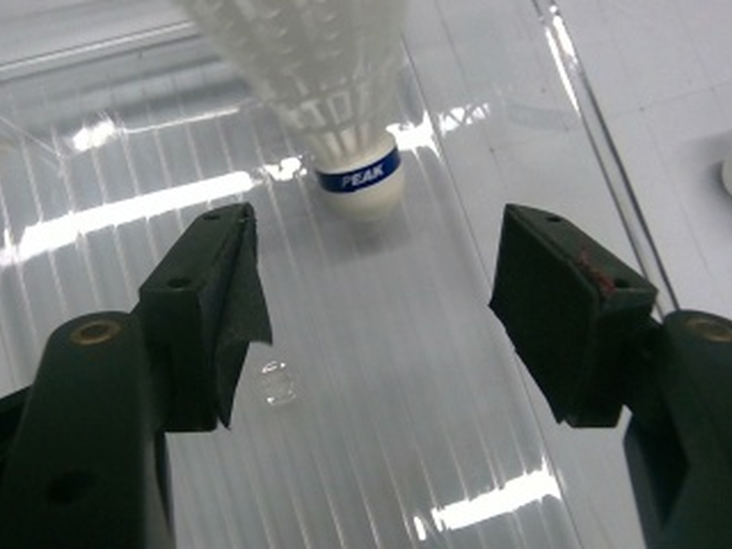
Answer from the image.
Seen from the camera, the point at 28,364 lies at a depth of 15 centimeters.
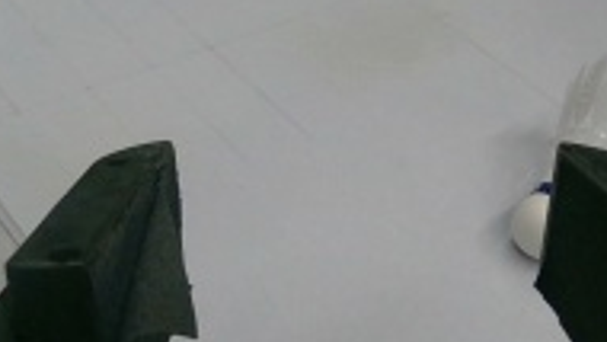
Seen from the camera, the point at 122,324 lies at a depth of 8 centimeters.
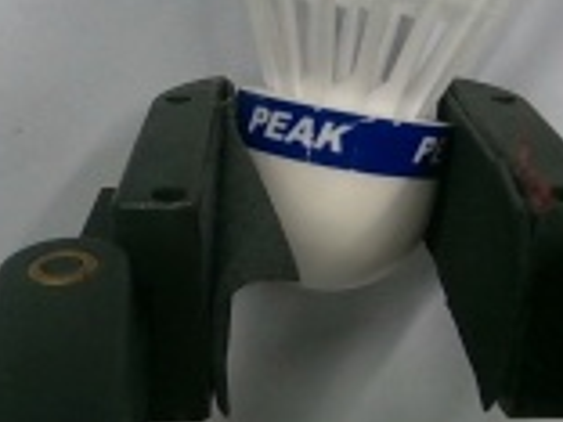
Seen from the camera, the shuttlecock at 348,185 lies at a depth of 8 centimeters.
